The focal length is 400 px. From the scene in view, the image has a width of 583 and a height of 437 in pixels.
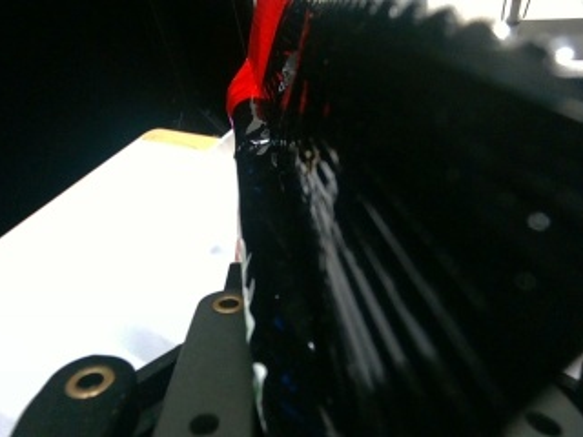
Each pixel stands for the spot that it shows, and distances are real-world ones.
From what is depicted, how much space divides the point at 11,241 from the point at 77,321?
0.676 feet

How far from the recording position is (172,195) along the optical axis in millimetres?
523

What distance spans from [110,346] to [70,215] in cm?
24.6

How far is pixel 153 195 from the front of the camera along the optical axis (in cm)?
53.0

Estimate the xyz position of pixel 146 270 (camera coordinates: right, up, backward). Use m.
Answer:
(-0.156, -0.056, -0.422)

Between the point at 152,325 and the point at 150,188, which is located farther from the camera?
the point at 150,188

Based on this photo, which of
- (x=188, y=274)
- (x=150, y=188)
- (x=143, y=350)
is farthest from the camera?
(x=150, y=188)

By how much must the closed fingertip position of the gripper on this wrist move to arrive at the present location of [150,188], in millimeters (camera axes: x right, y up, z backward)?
(-202, 48, -431)

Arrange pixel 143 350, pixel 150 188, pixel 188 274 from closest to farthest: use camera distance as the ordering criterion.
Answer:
pixel 143 350 < pixel 188 274 < pixel 150 188

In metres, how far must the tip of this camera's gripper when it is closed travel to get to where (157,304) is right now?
0.313

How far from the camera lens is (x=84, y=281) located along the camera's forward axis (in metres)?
0.425

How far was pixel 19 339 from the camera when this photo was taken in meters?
0.377

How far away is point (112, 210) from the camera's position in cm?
51.8

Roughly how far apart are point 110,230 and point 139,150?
0.191m

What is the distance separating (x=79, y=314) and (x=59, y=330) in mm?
22

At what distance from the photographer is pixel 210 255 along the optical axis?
42.4 centimetres

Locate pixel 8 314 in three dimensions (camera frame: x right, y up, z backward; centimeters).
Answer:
(-29.8, -10.1, -40.6)

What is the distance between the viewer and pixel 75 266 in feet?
1.459

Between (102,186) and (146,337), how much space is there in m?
0.295

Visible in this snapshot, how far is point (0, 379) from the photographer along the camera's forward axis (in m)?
0.346

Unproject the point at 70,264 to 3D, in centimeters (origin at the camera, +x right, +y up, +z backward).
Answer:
(-25.5, -5.4, -44.8)

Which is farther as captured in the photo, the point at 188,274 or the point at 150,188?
the point at 150,188

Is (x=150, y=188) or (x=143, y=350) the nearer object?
(x=143, y=350)

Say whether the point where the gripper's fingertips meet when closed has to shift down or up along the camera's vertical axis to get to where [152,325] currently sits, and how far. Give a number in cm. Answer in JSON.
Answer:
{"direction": "down", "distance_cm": 9.3}

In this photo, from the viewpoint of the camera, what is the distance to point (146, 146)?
0.634 m

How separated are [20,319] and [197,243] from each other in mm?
194
